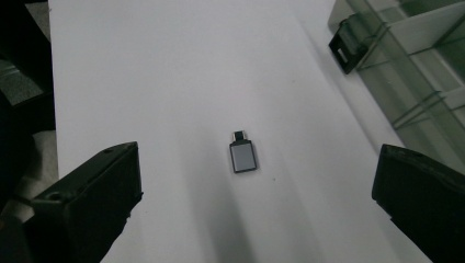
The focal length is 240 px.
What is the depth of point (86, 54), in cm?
19.6
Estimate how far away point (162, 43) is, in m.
0.195
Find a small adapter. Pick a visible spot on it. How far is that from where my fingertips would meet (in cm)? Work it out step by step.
Where the fingertips would meet: at (251, 145), depth ≈ 11.2 cm
Small adapter: at (242, 156), depth ≈ 14.8 cm
Forward = object depth - fingertip depth = 14.8 - 11.2 = 3.6 cm
Right of the fingertips ≈ -0.2 cm
Down from the fingertips ≈ 0.9 cm
Straight-line distance = √(forward² + right² + down²) = √(3.6² + (-0.2)² + 0.9²) = 3.7 cm
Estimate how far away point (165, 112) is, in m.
0.170
